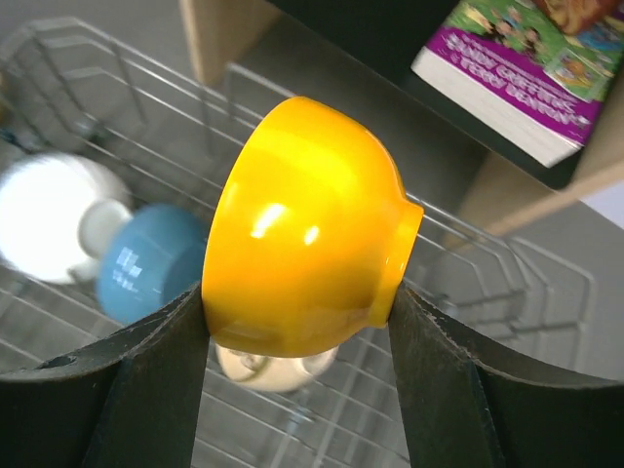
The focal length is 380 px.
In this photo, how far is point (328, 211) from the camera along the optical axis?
0.119 metres

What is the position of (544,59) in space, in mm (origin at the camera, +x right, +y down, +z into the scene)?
(179, -136, 290)

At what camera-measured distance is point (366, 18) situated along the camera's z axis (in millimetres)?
307

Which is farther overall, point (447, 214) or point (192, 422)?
point (447, 214)

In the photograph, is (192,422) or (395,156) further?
(395,156)

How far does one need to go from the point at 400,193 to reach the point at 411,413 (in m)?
0.074

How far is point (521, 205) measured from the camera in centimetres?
35.2

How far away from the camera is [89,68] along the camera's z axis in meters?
0.485

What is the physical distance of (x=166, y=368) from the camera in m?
0.090

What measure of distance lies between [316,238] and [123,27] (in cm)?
54.7

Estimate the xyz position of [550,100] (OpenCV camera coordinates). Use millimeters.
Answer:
(176, -101, 279)

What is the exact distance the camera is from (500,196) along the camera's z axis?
413 millimetres

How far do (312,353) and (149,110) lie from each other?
449 millimetres

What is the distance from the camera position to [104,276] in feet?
0.990

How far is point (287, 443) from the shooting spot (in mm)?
402

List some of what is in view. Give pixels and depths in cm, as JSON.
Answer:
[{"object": "orange bowl", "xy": [303, 245], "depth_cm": 11.6}]

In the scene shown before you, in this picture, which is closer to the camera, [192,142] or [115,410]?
[115,410]

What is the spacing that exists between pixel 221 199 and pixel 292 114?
0.040 m
